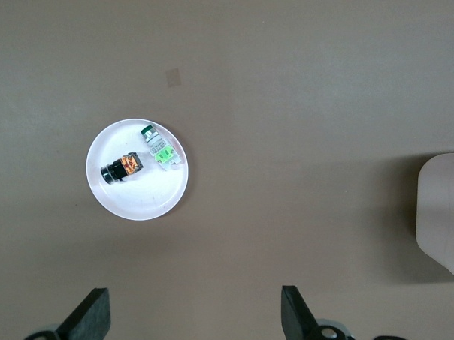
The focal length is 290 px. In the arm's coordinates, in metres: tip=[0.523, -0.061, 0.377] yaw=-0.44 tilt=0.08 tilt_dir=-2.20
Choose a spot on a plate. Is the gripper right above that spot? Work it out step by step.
Plate: pixel (149, 193)
Spot straight below the gripper: (213, 181)
Gap right in the picture ≈ -0.122 m
Gap up in the picture ≈ -0.019 m
Picture right, in the arm's axes = (cos(yaw), sin(yaw)) = (cos(-0.44), sin(-0.44)) = (0.905, -0.426)
Picture up, in the arm's axes = (-sin(yaw), cos(yaw)) = (0.426, 0.905)
Move = gap right × picture right + gap up × picture up = -0.122 × (0.905, -0.426) + (-0.019) × (0.426, 0.905) = (-0.119, 0.035) m
Goal = tip + move = (0.523, -0.061) + (-0.119, 0.035) = (0.404, -0.026) m
Distance to move = √((-0.119)² + 0.035²) = 0.124 m
Lined up (within 0.02 m)? 0.124 ≥ 0.02, so no
